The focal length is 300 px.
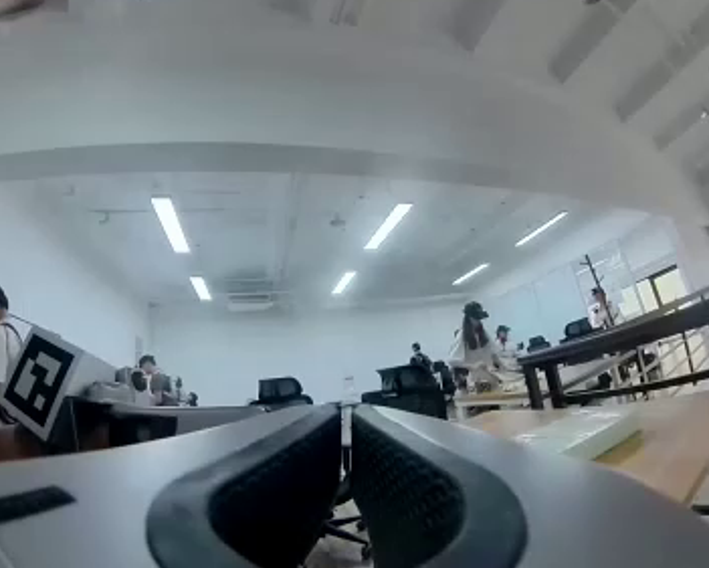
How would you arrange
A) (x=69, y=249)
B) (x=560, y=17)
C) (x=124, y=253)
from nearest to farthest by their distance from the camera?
(x=560, y=17) → (x=69, y=249) → (x=124, y=253)

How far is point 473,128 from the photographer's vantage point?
193.1cm

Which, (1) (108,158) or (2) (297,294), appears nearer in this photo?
(1) (108,158)

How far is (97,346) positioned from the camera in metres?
4.106

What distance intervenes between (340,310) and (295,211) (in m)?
3.229

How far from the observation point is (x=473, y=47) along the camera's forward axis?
2241 millimetres

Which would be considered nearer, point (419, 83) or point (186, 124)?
point (186, 124)

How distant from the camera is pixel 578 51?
2.400 meters

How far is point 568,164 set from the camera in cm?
225.8

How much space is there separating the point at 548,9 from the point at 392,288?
5.747 metres

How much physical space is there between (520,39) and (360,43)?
1881mm

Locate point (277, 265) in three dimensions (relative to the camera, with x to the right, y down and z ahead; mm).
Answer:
(-1546, -355, 6003)

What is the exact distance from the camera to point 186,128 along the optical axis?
4.201ft

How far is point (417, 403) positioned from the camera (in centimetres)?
152.1

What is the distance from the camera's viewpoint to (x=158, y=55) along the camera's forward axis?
1364mm

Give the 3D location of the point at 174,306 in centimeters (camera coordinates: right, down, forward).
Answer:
(-396.3, 54.7, 616.7)

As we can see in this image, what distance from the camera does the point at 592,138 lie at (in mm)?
2735

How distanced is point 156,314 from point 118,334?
4.138 ft

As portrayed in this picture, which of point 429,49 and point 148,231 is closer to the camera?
point 429,49

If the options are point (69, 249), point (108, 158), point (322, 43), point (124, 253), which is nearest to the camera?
point (108, 158)

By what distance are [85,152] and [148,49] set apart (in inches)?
33.80

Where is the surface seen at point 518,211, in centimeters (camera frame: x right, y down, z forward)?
(338.5, -145.3, 572.7)

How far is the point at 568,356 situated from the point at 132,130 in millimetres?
2398
